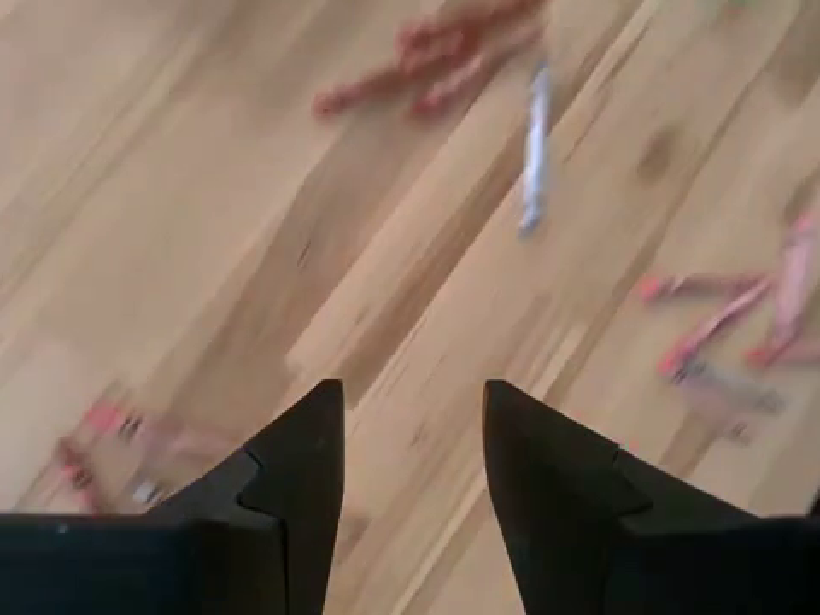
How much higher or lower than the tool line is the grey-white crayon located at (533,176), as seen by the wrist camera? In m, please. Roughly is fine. 0.02 m up
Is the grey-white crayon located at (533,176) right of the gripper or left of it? right
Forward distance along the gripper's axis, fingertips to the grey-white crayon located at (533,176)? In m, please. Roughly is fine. 0.21 m
